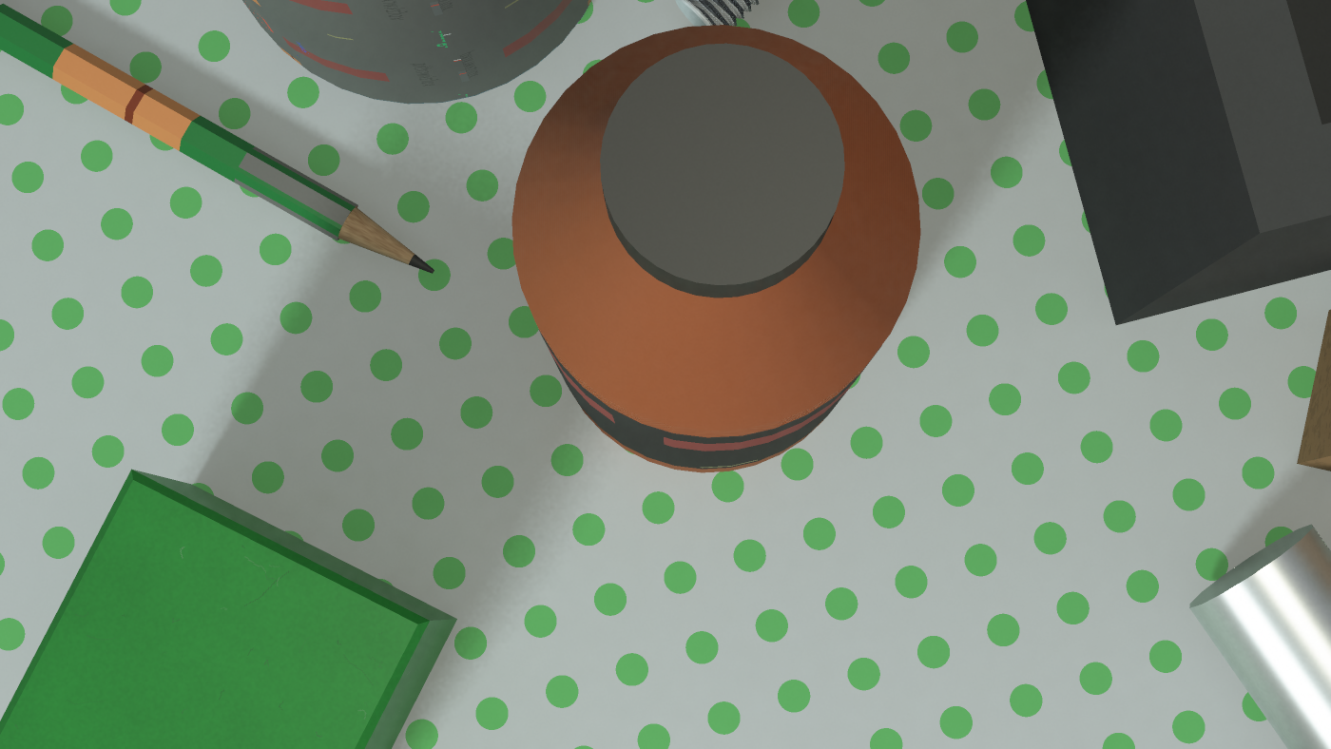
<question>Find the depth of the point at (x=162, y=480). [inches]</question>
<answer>17.3 inches.</answer>
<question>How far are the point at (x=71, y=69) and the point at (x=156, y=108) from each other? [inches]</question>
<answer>0.7 inches.</answer>
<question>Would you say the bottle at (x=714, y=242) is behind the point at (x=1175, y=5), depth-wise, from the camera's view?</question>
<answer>No.</answer>
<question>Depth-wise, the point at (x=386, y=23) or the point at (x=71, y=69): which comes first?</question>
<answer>The point at (x=386, y=23).</answer>
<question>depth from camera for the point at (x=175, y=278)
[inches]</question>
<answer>19.1 inches.</answer>
